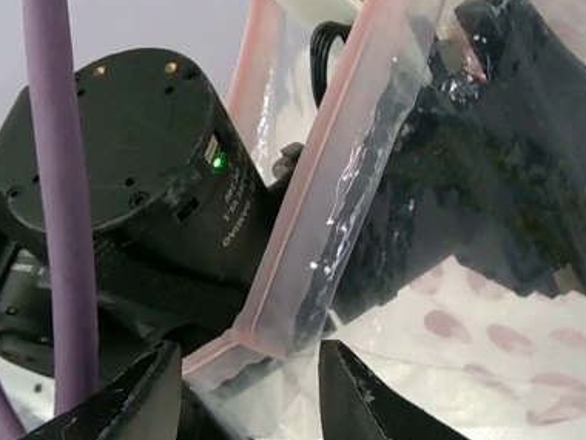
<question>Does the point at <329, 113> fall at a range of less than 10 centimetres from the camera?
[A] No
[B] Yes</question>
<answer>A</answer>
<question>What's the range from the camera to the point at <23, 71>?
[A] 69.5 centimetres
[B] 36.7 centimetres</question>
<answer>A</answer>
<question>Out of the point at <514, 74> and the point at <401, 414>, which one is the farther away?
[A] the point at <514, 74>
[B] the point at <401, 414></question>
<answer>A</answer>
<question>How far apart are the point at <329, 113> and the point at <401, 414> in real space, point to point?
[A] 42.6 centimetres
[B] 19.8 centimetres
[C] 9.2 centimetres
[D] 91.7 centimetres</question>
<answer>C</answer>
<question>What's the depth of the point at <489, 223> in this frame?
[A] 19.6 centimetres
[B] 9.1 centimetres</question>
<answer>A</answer>
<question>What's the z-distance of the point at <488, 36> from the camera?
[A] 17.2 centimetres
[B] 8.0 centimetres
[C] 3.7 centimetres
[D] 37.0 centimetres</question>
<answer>A</answer>
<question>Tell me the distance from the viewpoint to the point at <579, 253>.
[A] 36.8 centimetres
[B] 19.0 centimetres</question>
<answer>B</answer>
